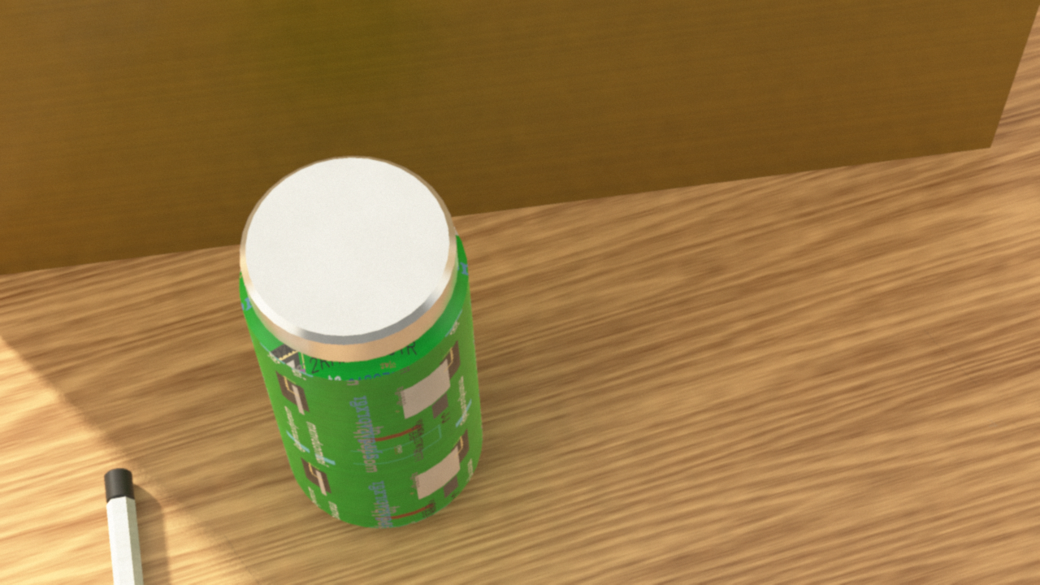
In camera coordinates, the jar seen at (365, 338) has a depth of 58.6 cm.
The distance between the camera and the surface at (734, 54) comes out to 69.9 cm.
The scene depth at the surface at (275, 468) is 72.3 cm.
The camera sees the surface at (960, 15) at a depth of 69.7 cm.
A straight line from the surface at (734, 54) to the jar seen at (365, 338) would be 19.0 cm long.
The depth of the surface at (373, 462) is 65.5 cm.
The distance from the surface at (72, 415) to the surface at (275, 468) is 7.7 cm.
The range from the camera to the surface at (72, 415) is 73.4 cm.
